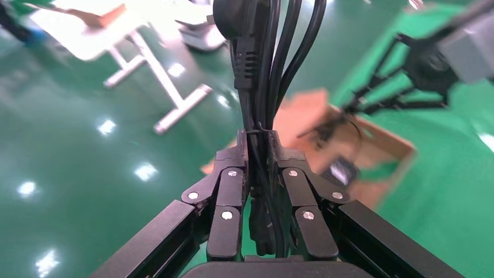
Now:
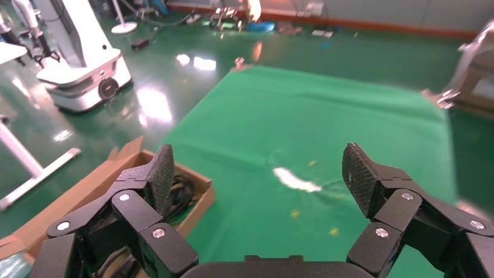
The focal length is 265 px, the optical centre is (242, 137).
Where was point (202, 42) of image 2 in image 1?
out of view
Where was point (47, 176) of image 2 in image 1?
[188, 108]
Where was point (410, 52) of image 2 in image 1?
out of view
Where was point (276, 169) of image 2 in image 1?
[483, 136]
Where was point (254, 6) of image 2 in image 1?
out of view
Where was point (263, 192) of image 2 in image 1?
[468, 161]
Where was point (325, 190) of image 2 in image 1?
out of view
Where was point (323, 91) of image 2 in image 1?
out of view
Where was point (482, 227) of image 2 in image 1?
on the gripper
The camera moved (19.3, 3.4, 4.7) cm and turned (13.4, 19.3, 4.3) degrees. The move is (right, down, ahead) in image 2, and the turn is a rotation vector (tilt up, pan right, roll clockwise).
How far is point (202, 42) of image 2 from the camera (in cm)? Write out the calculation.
Same point in image 1: out of view, so can't triangulate
Depth by eye: about 293.2 cm
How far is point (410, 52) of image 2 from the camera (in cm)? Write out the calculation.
Same point in image 1: out of view, so can't triangulate
Depth by eye: about 236.1 cm
